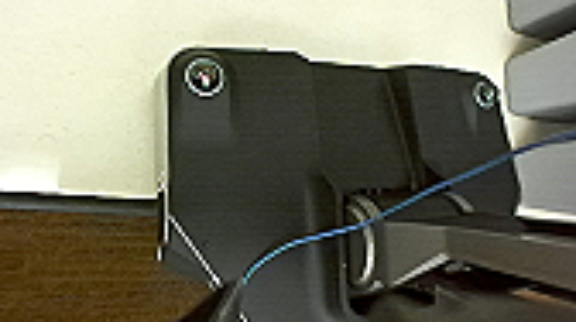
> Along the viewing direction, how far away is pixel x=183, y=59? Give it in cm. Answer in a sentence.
From the viewpoint of this photo, pixel x=183, y=59 is 44.0 cm away.
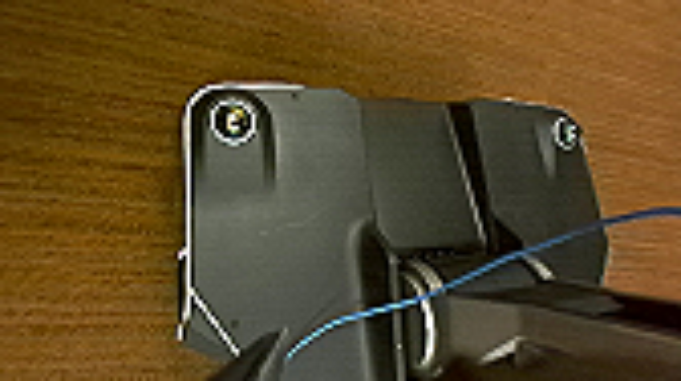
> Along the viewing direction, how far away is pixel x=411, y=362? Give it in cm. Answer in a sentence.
From the viewpoint of this photo, pixel x=411, y=362 is 39.8 cm away.
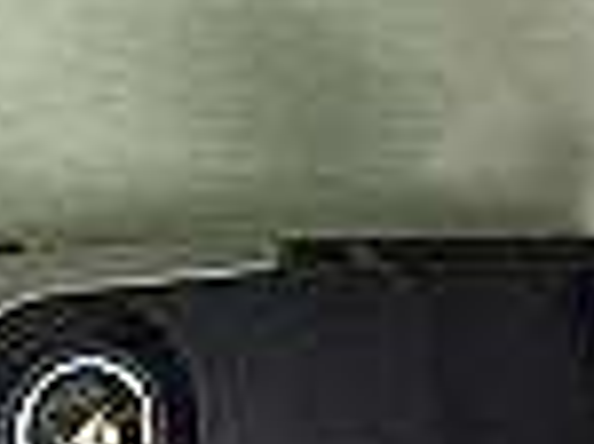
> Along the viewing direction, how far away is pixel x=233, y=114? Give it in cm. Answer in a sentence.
From the viewpoint of this photo, pixel x=233, y=114 is 63.2 cm away.
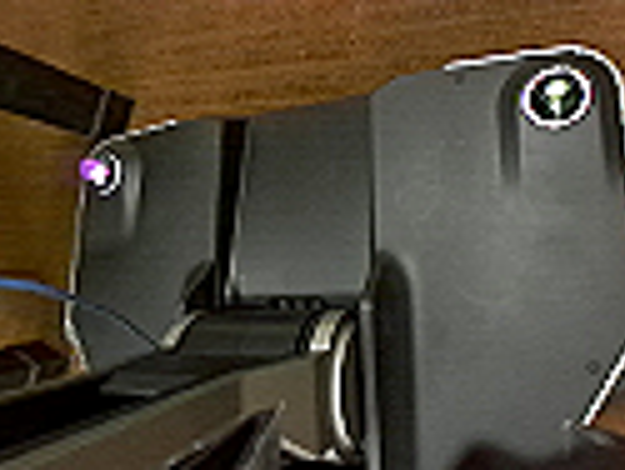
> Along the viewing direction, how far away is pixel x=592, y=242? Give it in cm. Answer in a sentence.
From the viewpoint of this photo, pixel x=592, y=242 is 36.0 cm away.
